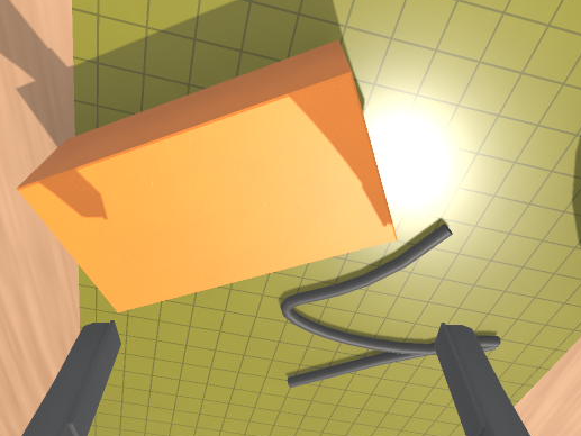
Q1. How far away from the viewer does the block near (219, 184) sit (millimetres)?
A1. It's 115 millimetres away.

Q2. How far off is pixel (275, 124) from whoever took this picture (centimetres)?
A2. The depth is 10.4 centimetres.

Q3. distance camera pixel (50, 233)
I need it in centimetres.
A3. Close to 16.6 centimetres.

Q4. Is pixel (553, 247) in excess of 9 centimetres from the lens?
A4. Yes.

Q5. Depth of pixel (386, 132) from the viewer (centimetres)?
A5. Its depth is about 14.1 centimetres.

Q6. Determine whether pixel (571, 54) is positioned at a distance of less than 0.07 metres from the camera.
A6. No.

